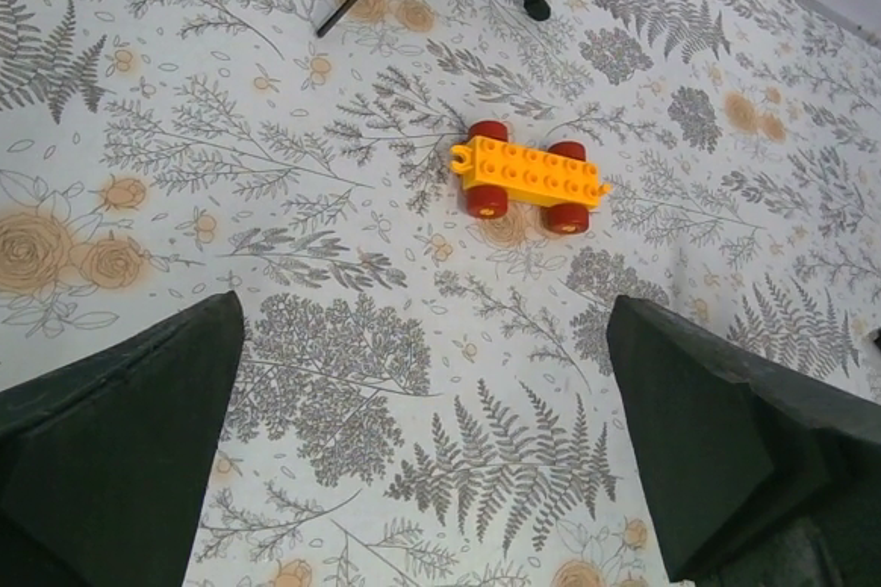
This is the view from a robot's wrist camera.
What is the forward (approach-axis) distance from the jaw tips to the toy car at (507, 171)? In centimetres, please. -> 21.9
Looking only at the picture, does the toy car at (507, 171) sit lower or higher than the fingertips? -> higher
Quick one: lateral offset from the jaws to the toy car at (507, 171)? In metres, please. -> 0.047 to the right
